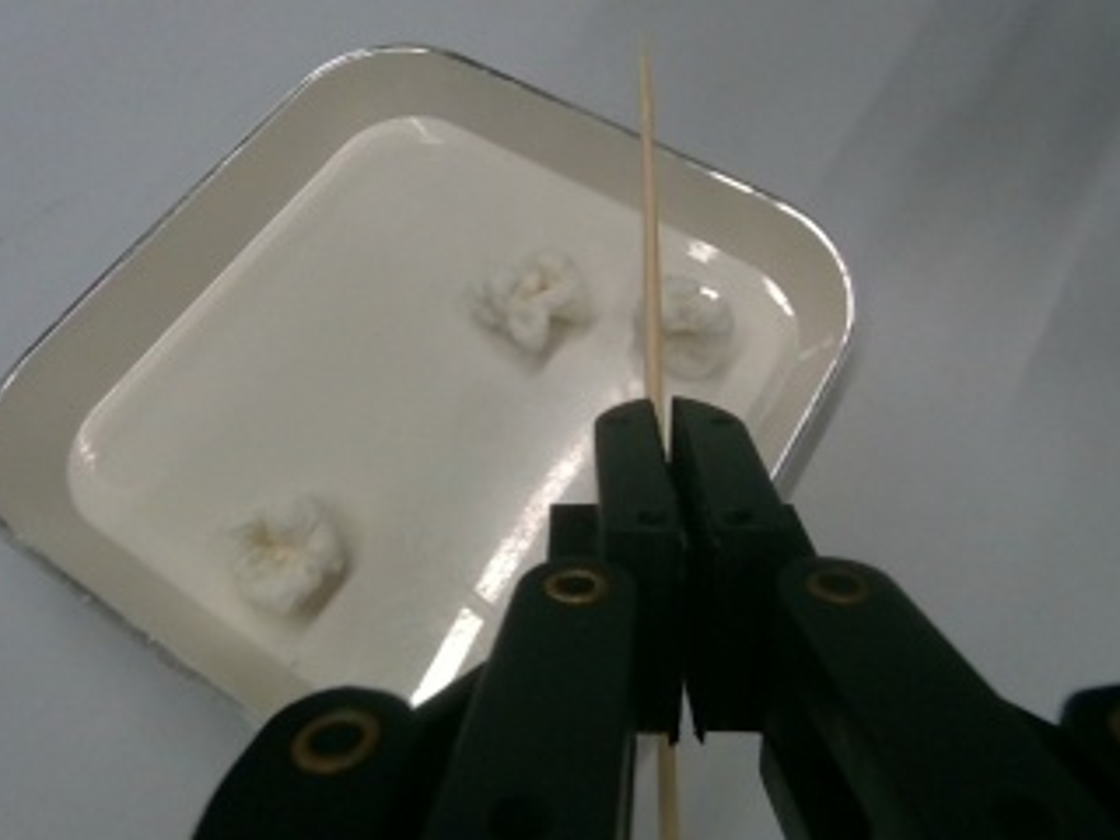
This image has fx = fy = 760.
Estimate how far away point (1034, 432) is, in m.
0.172
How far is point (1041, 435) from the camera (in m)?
0.172
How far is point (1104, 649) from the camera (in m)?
0.153
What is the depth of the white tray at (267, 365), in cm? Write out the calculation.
True size ≈ 15.0 cm
Opposite edges: (155, 643), (540, 96)
Apparent size = √((540 − 155)² + (643 − 96)²) = 669 px
Distance from the camera = focal length × true size ÷ apparent size = 760 × 15.0 ÷ 669 = 17.0 cm
